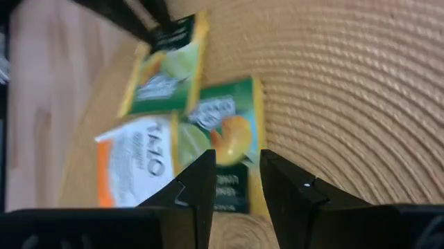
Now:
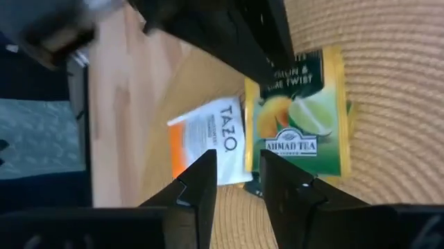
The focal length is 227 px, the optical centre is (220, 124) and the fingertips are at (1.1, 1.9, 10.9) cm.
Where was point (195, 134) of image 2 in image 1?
[122, 153]
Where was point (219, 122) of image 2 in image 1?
[146, 141]
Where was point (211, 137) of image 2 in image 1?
[136, 159]
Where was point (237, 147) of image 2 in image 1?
[164, 173]
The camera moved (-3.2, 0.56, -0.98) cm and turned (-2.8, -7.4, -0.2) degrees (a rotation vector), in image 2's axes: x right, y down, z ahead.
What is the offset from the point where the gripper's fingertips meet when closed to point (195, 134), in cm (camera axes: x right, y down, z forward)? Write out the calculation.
Same point in image 1: (122, 153)
Lens distortion: small
Corrected for the turn = (122, 153) rotated by (2.8, 7.4, 0.2) degrees = (155, 140)
Parallax in x = 155 - 195 = -40 px
Pixels from centre = 155 - 220 = -65 px
Depth = (focal length · move right - pixels from centre · move ahead) / parallax = (227 · (-3.2) - (-65) · (-0.98)) / (-40) = (-726.4 - 63.7) / (-40) = -790.1 / (-40) = 19.8 cm
Right of the camera = (x - centre x) · depth / focal length = (195 - 220) · 19.8 / 227 = -2.2 cm
Down from the camera = (y - centre y) · depth / focal length = (134 - 124) · 19.8 / 227 = 0.9 cm
From the fingertips = (right, down, depth) - fingertips = (-2.2, 0.9, 19.8) - (1.1, 1.9, 10.9) = (-3.3, -1.0, 8.9) cm
If I closed now, would that point be between the fingertips? no
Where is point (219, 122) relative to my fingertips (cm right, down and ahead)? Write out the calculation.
Same point in image 1: (146, 141)
Lens distortion: small
Corrected for the turn = (146, 141) rotated by (2.8, 7.4, 0.2) degrees = (177, 129)
Parallax in x = 177 - 219 = -42 px
Pixels from centre = 177 - 220 = -43 px
Depth = (focal length · move right - pixels from centre · move ahead) / parallax = (227 · (-3.2) - (-43) · (-0.98)) / (-42) = (-726.4 - 42.14) / (-42) = -768.54 / (-42) = 18.3 cm
Right of the camera = (x - centre x) · depth / focal length = (219 - 220) · 18.3 / 227 = -0.1 cm
Down from the camera = (y - centre y) · depth / focal length = (122 - 124) · 18.3 / 227 = -0.2 cm
From the fingertips = (right, down, depth) - fingertips = (-0.1, -0.2, 18.3) - (1.1, 1.9, 10.9) = (-1.2, -2.1, 7.4) cm
If I closed now, would that point be between the fingertips? no
